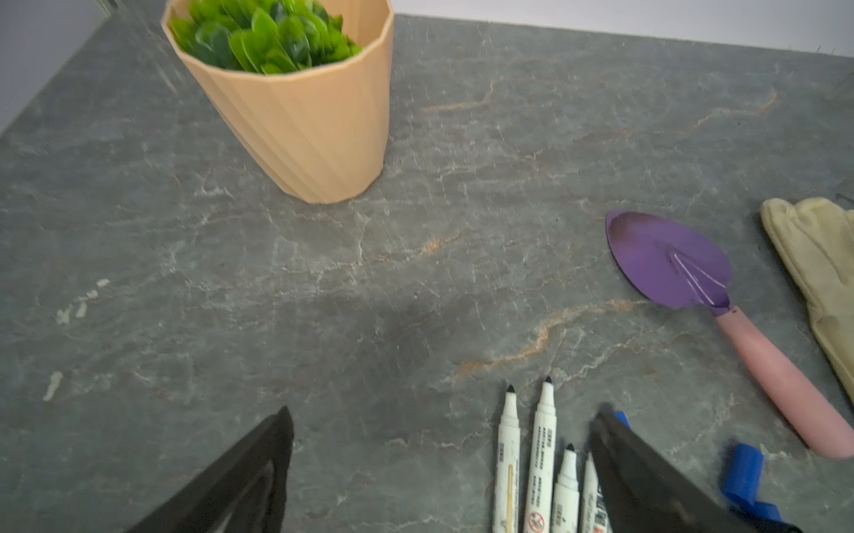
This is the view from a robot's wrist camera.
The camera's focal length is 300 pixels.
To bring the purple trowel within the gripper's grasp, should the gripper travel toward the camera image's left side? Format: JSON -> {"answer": "no"}
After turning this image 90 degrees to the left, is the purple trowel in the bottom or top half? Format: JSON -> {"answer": "top"}
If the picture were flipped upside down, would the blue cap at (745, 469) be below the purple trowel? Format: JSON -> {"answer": "no"}
